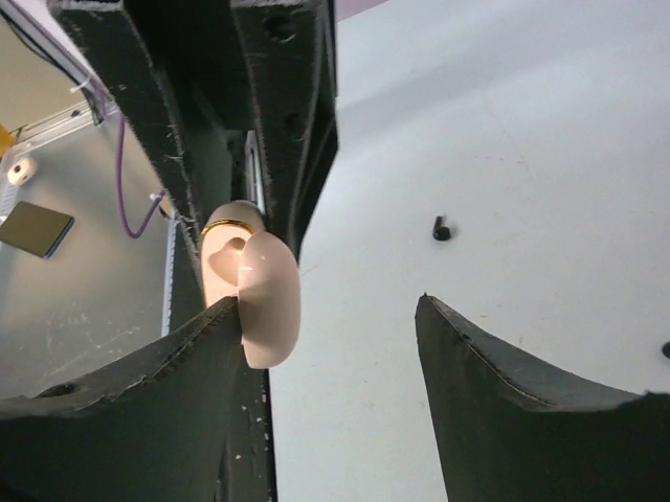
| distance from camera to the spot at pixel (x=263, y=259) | 141 millimetres |
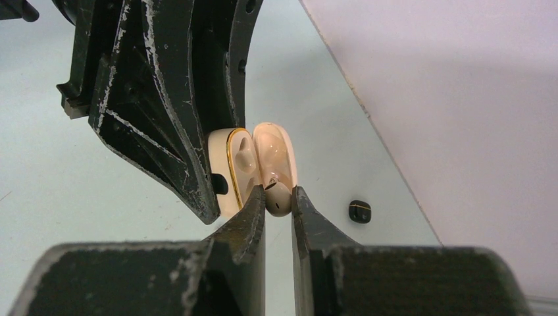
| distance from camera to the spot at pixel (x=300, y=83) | 601 millimetres |
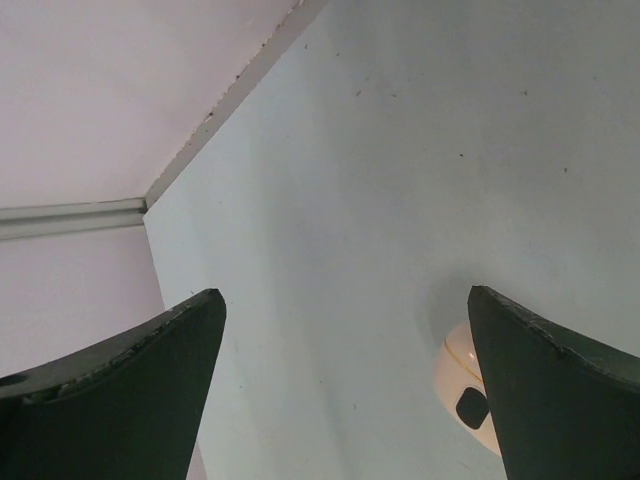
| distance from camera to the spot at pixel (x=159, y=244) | 500 millimetres |
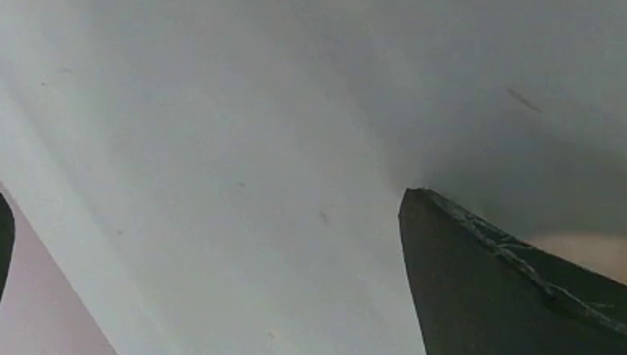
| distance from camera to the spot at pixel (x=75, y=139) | 287 millimetres |
